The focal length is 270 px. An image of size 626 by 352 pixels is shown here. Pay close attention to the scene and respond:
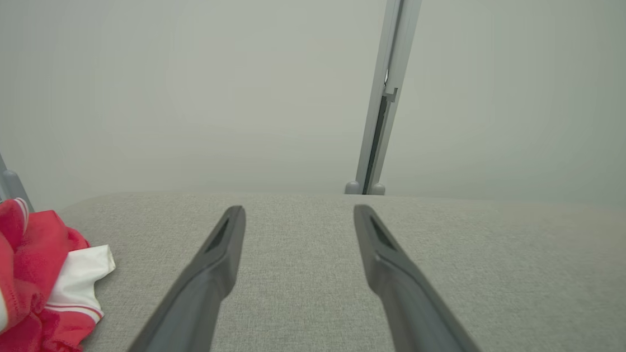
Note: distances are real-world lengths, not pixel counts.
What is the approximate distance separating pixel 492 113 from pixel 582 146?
0.330 m

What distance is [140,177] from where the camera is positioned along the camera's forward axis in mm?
755

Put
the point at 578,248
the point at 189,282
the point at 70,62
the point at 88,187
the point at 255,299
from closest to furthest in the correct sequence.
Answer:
the point at 189,282
the point at 255,299
the point at 578,248
the point at 70,62
the point at 88,187

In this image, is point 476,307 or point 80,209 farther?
point 80,209

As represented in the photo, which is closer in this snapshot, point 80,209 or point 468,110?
point 80,209

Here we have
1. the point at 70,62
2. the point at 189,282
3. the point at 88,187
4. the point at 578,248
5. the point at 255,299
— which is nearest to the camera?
the point at 189,282

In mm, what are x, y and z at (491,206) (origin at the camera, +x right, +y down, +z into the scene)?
(317, 54, 484)

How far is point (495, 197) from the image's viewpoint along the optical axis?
33.48 inches

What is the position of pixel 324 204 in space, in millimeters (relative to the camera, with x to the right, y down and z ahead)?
(19, 46, 442)

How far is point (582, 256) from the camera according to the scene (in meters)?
0.353

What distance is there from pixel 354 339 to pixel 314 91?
59.1cm

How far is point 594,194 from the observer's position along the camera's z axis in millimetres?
873

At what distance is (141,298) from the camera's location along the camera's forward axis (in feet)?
0.789

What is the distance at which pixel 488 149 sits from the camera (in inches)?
30.95

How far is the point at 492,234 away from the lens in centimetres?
38.0

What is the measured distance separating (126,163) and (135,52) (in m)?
0.292

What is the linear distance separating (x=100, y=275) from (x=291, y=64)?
0.574 m

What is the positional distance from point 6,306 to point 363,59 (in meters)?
0.708

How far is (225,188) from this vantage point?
79.2 centimetres

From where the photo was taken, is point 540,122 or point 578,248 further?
point 540,122

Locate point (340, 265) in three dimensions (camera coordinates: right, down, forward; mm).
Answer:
(31, 98, 297)

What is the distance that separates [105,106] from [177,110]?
0.175 meters

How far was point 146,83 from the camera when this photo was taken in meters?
0.653
